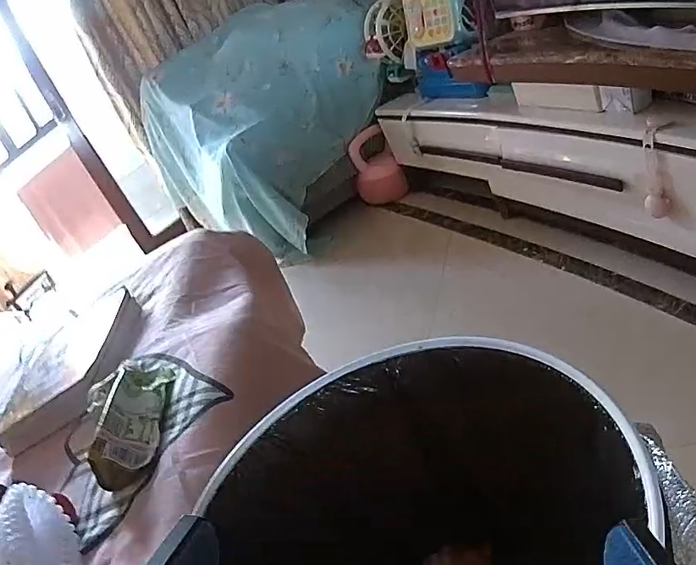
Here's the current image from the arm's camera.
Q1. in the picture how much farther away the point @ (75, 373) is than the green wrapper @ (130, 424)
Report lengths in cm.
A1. 10.6

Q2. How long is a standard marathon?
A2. A standard marathon is about 42.2 kilometres long.

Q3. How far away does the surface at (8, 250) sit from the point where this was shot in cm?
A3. 330.5

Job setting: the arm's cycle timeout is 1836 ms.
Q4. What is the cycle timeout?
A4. The cycle timeout is 1836 ms.

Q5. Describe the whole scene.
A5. A round bin with a pale rim and a black lining fills the front of a bright living room. To its left is a surface covered in pink cloth, holding a crumpled green package and a flat box-like item. Behind are a white cabinet with drawers, a pink kettlebell-shaped object and something draped in a light blue floral cloth.

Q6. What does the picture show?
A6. It shows a home interior seen from above a black-lined bin, with a pink-covered surface on the left and a white cabinet at the back.

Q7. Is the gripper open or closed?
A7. Open, jaws wide apart

